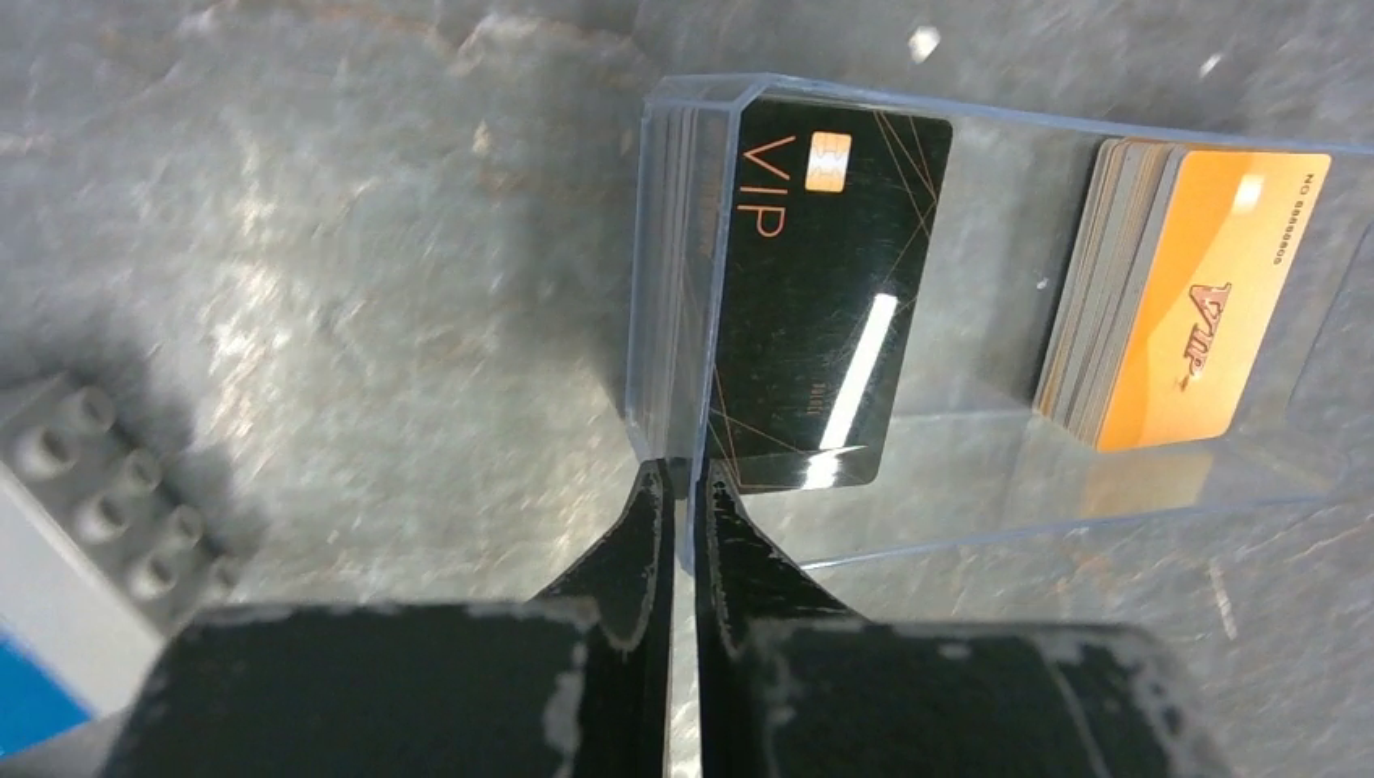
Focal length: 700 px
What's the range from the camera to the orange-yellow credit card located at (1243, 201)? Answer in a sentence.
Answer:
From the lens, the orange-yellow credit card located at (1243, 201) is about 19 centimetres away.
How long is the black VIP card located at (836, 166)? Answer in a sentence.
Answer:
At its longest, the black VIP card located at (836, 166) measures roughly 8 centimetres.
Between the black VIP card located at (836, 166) and the orange-yellow credit card located at (1243, 201), how far is it? Answer in a sentence.
Answer:
The black VIP card located at (836, 166) lies at a distance from the orange-yellow credit card located at (1243, 201) of about 13 centimetres.
